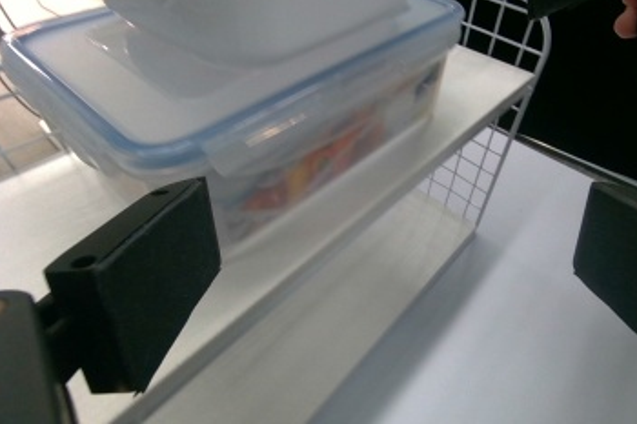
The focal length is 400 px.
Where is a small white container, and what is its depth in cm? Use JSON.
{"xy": [166, 117], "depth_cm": 13.2}
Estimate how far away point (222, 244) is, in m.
0.166
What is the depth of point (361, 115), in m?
0.192
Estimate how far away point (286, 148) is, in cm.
15.8
